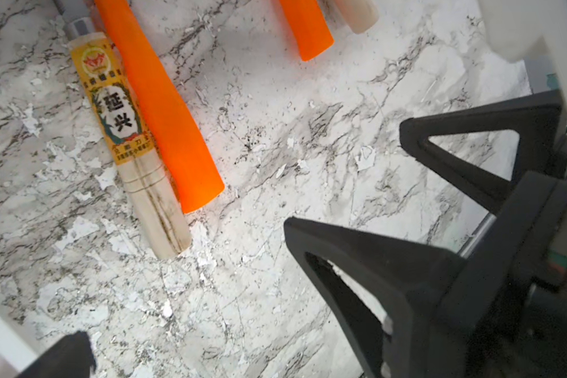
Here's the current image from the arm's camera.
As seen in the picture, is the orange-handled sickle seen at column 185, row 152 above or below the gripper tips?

above

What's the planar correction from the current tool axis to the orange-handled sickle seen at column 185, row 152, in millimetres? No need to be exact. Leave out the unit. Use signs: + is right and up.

[-53, -28]

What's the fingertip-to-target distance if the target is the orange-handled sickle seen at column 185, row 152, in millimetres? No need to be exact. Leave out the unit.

155

